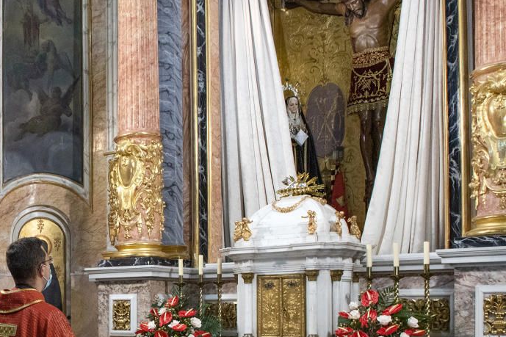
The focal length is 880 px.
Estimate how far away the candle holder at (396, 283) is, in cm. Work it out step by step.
Endpoints: (395, 265), (397, 301)
Actual size ≈ 31.4 cm
Apparent size = √((397 - 395)² + (301 - 265)²) = 36 px
Distance = focal length × actual size / apparent size = 880 × 31.4 / 36 = 767.6 cm
